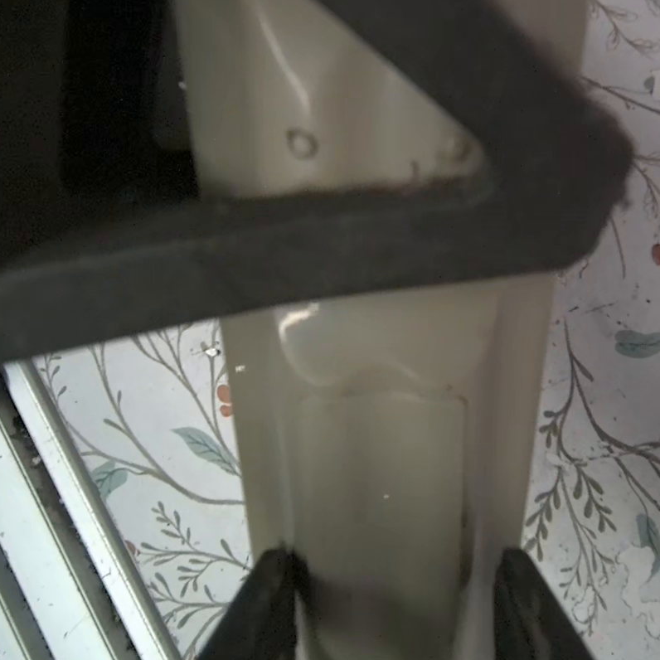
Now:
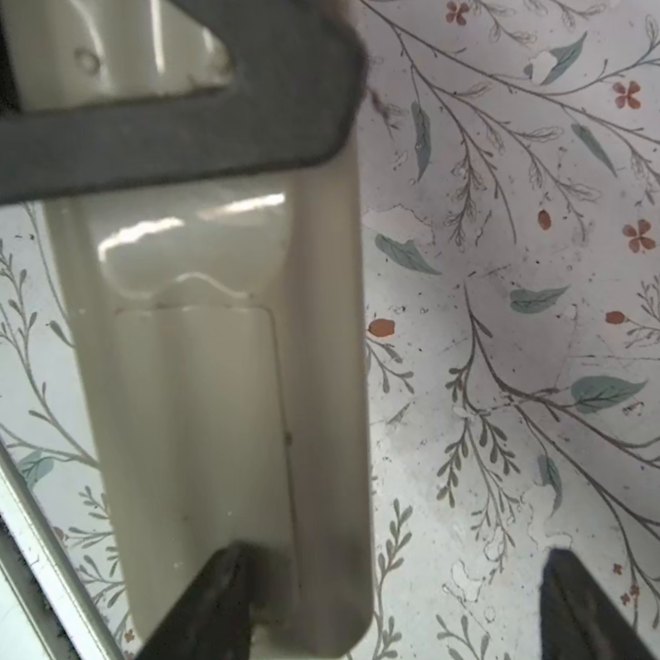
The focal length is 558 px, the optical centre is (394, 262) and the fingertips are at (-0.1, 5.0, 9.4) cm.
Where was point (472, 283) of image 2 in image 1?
[573, 319]
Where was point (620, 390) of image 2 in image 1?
out of view
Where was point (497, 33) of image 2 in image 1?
[615, 40]
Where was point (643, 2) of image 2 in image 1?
out of view
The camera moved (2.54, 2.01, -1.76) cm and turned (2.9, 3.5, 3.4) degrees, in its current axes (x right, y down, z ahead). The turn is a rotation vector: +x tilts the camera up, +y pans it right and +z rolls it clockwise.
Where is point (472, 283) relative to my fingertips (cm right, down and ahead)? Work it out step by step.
Same point in image 1: (573, 319)
Lens distortion: small
Corrected for the turn = (573, 319) rotated by (-2.9, -3.5, -3.4) degrees = (541, 337)
Disparity in x = 541 - 472 = 69 px
Pixels from centre = 541 - 394 = 147 px
Depth = (focal length * move right - pixels from centre * move ahead) / disparity = (558 * 2.54 - 147 * (-1.76)) / 69 = (1417.32 - (-258.72)) / 69 = 1676.04 / 69 = 24.3 cm
Right of the camera = (x - centre x) * depth / focal length = (472 - 394) * 24.3 / 558 = 3.4 cm
Down from the camera = (y - centre y) * depth / focal length = (283 - 262) * 24.3 / 558 = 0.9 cm
Offset = (right, down, depth) - fingertips = (3.4, 0.9, 24.3) - (-0.1, 5.0, 9.4) = (3.5, -4.1, 14.9) cm
Would closing now pinch that exact spot? no
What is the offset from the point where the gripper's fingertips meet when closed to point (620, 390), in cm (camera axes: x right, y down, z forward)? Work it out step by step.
Same point in image 1: out of view, so can't triangulate
Depth ≈ 23.4 cm
Right of the camera ≈ 9.5 cm
Down from the camera ≈ 5.0 cm
Offset = (right, down, depth) - fingertips = (9.5, 5.0, 23.4) - (-0.1, 5.0, 9.4) = (9.6, 0.0, 14.0) cm
Would closing now pinch that exact spot? no
